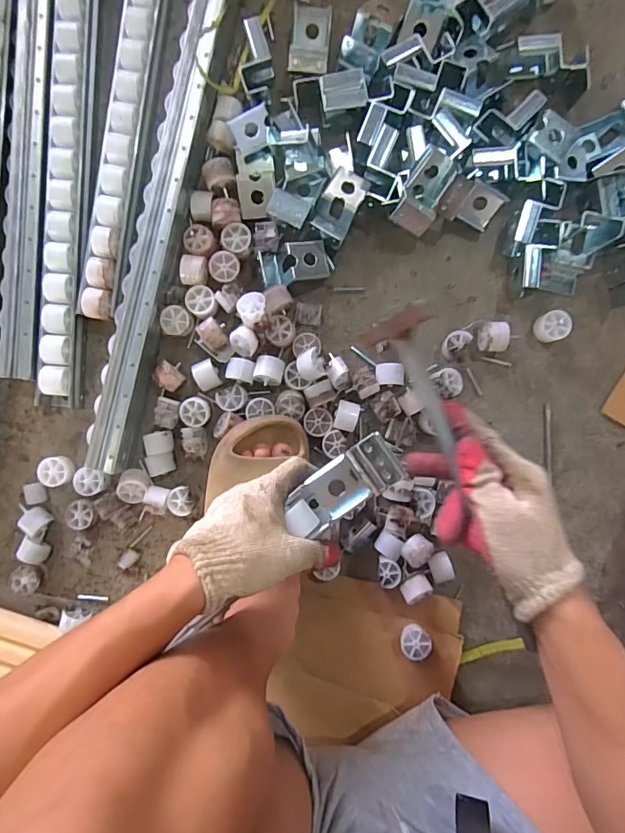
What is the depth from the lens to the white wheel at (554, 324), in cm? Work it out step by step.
Opposite edges: (532, 326), (572, 326)
Real size across the line of sight ≈ 4.9 cm
Size in pixels = 572 − 532 = 40 px
Focal length ≈ 460 px
Distance = focal length × real size ÷ size in pixels = 460 × 4.9 ÷ 40 = 56.4 cm
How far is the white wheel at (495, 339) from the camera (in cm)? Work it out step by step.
Opposite edges: (476, 337), (510, 337)
Real size across the line of sight ≈ 4.1 cm
Size in pixels = 510 − 476 = 34 px
Distance = focal length × real size ÷ size in pixels = 460 × 4.1 ÷ 34 = 55.5 cm
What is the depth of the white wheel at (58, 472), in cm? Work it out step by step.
Opposite edges: (36, 471), (75, 471)
Real size across the line of sight ≈ 4.7 cm
Size in pixels = 75 − 36 = 39 px
Distance = focal length × real size ÷ size in pixels = 460 × 4.7 ÷ 39 = 55.4 cm
